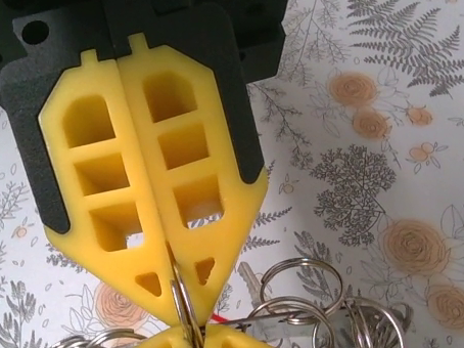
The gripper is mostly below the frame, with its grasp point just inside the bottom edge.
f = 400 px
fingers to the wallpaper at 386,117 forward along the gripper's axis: 24.5 centimetres
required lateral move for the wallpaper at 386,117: right
